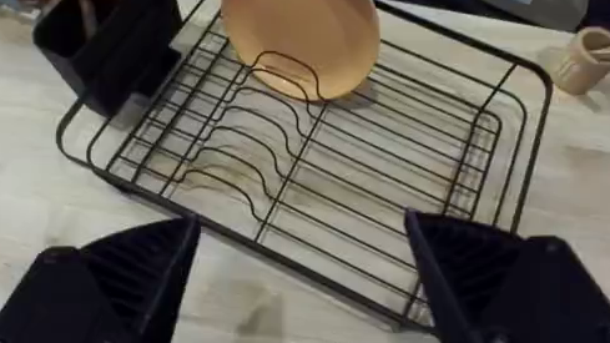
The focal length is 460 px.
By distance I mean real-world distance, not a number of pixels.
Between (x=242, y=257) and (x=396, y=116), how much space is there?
243 mm

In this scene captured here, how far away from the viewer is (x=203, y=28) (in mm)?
570

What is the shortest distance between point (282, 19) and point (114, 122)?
0.22 metres

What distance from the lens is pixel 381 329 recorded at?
0.44 meters

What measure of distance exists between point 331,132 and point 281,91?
0.249 ft

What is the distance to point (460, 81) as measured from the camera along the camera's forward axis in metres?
0.57

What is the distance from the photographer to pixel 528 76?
58.8 centimetres

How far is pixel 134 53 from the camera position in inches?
17.95

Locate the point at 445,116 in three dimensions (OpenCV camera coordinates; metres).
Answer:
(0.167, -0.065, 0.549)

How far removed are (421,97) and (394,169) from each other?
0.10 metres

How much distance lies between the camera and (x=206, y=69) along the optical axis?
54.5 cm

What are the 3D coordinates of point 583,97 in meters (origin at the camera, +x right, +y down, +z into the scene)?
(0.348, -0.092, 0.580)

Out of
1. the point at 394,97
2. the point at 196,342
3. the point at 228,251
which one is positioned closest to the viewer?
the point at 196,342

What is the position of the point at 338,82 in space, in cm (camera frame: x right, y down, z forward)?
(3.7, -9.8, 50.8)

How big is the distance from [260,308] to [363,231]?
0.13 meters

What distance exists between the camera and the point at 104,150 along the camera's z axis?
492mm

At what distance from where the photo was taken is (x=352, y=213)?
0.48 m

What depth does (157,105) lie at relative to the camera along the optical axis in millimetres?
518

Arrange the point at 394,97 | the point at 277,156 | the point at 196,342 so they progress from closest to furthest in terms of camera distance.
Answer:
the point at 196,342, the point at 277,156, the point at 394,97

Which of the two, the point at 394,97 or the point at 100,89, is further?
the point at 394,97

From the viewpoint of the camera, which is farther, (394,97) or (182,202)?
(394,97)

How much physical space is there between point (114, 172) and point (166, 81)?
117mm

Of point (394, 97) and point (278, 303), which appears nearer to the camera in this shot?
point (278, 303)
